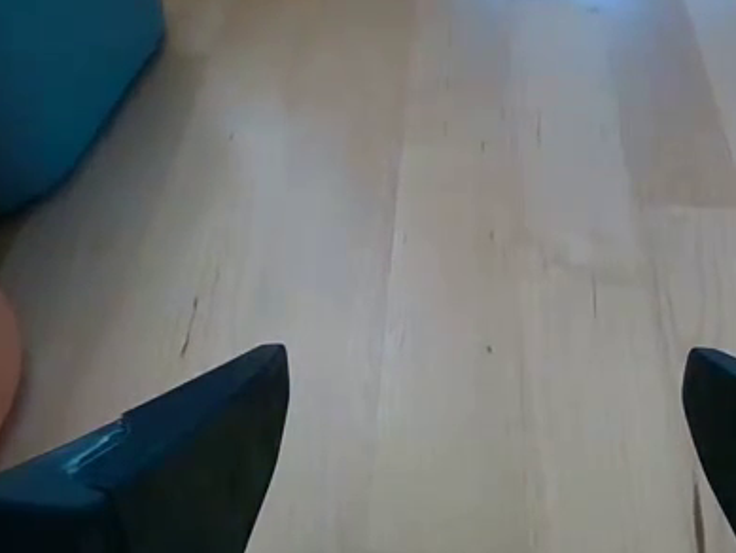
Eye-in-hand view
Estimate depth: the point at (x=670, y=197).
Around 0.235 m
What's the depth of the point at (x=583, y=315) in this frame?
Around 0.209 m
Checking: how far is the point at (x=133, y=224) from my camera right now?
Around 0.234 m
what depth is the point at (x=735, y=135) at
Around 0.252 m
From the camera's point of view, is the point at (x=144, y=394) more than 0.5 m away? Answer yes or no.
No
